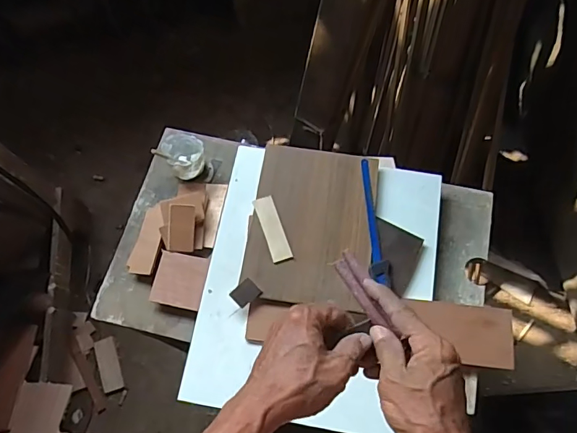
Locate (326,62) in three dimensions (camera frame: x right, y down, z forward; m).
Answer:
(0.076, -0.311, 0.935)

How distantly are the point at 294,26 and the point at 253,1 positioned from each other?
0.146 metres

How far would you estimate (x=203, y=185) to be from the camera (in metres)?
0.775

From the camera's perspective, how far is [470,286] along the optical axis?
70.2cm

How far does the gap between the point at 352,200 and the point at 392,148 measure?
19.98 inches

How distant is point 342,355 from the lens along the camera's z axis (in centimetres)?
37.6

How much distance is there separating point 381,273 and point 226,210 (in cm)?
25.6

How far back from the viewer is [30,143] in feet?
4.693

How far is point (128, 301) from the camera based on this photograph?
712 mm

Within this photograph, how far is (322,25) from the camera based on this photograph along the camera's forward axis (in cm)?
86.6

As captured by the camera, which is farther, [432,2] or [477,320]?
[432,2]

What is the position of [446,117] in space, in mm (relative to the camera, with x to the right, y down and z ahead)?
(381, -238, 1117)

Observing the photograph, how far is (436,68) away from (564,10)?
13.40 inches

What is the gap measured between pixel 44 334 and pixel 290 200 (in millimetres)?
748

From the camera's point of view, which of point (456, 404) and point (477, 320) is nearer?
point (456, 404)

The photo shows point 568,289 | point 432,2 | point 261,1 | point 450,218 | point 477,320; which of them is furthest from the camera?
point 261,1

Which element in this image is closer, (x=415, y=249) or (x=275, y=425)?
(x=275, y=425)

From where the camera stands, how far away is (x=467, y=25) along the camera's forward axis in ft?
3.109

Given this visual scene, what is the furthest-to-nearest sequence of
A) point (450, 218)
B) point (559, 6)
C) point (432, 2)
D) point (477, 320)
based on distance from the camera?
point (559, 6)
point (432, 2)
point (450, 218)
point (477, 320)

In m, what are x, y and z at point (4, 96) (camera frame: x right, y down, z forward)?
(-0.866, -0.367, 1.413)

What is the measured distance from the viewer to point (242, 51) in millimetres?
1464

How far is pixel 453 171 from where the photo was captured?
1.132 m
